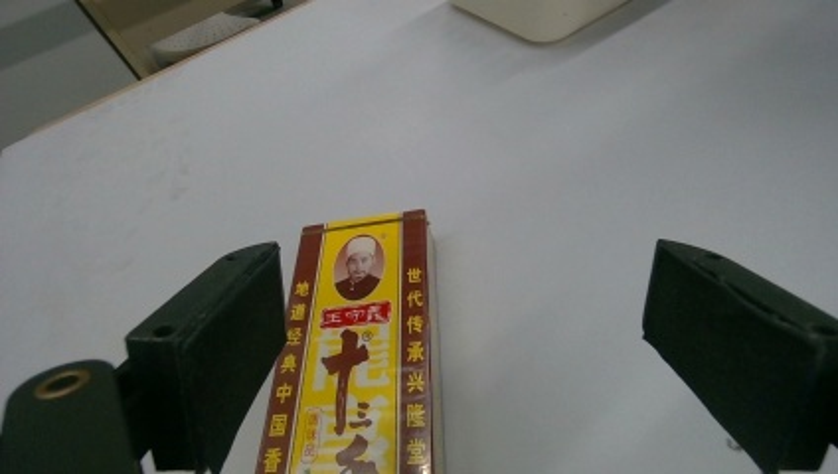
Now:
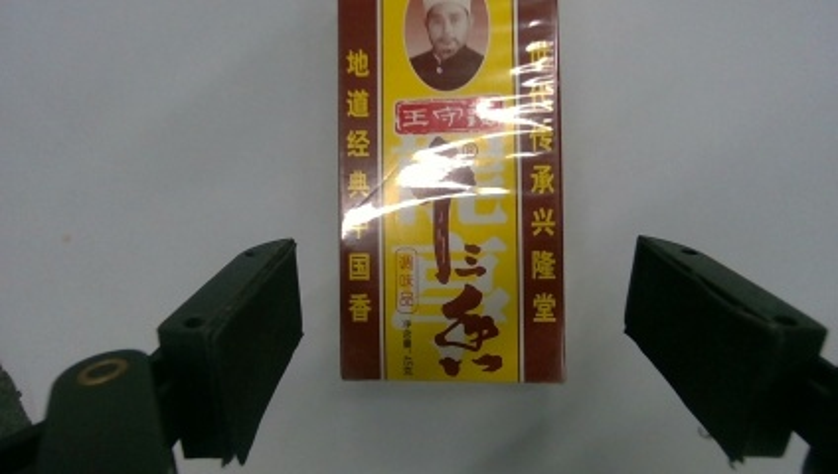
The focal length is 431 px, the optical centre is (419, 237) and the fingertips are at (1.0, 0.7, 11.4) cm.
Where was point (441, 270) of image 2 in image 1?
[338, 424]
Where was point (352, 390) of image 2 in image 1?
out of view
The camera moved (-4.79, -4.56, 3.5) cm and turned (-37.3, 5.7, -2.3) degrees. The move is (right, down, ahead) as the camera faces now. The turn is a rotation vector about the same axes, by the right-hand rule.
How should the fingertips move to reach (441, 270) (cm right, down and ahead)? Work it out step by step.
Match in image 1: (338, 424)
Lens distortion: small
Without the rotation = (338, 424) rotated by (37.3, -5.7, 2.3) degrees = (295, 127)
Shift in x = 295 − 441 = -146 px
Pixels from centre = 295 − 419 = -124 px
Depth = (focal length × move right − pixels from centre × move ahead) ÷ shift = (431 × (-4.79) − (-124) × 3.5) ÷ (-146) = (-2064.49 − (-434)) ÷ (-146) = -1630.49 ÷ (-146) = 11.2 cm
Right of the camera = (x − centre x) × depth ÷ focal length = (441 − 419) × 11.2 ÷ 431 = 0.6 cm
Down from the camera = (y − centre y) × depth ÷ focal length = (270 − 237) × 11.2 ÷ 431 = 0.9 cm
From the fingertips = (right, down, depth) − fingertips = (0.6, 0.9, 11.2) − (1.0, 0.7, 11.4) = (-0.4, 0.2, -0.2) cm
Would the fingertips close on that exact spot? yes
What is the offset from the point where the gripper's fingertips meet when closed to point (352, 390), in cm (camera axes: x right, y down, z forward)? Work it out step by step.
Match in image 1: out of view, so can't triangulate
Depth by eye ≈ 13.8 cm
Right of the camera = (x − centre x) × depth ÷ focal length = (352 − 419) × 13.8 ÷ 431 = -2.1 cm
Down from the camera = (y − centre y) × depth ÷ focal length = (390 − 237) × 13.8 ÷ 431 = 4.9 cm
From the fingertips = (right, down, depth) − fingertips = (-2.1, 4.9, 13.8) − (1.0, 0.7, 11.4) = (-3.1, 4.2, 2.4) cm
Would the fingertips close on that exact spot? no
